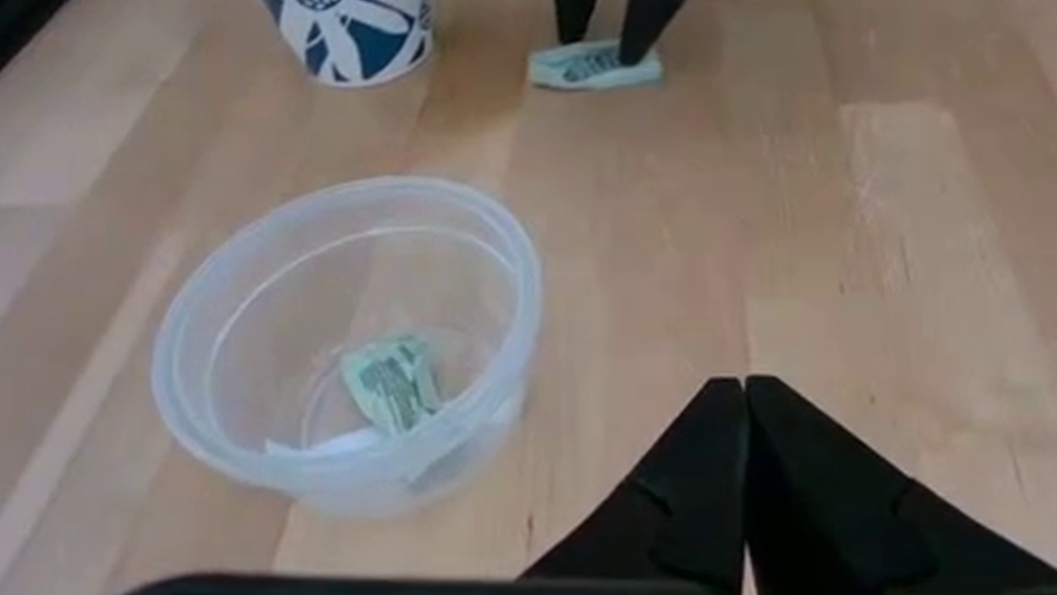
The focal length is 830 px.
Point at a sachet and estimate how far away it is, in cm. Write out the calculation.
Pixel: (593, 67)
Edges: (529, 66), (661, 66)
Apparent size = 661 - 529 = 132 px
Real size ≈ 6.4 cm
Depth = focal length × real size / apparent size = 830 × 6.4 / 132 = 40.2 cm
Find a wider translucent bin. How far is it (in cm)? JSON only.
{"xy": [229, 316], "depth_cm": 24.5}
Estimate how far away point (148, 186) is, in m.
0.354
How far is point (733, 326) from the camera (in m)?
0.273
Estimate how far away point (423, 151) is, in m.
0.356
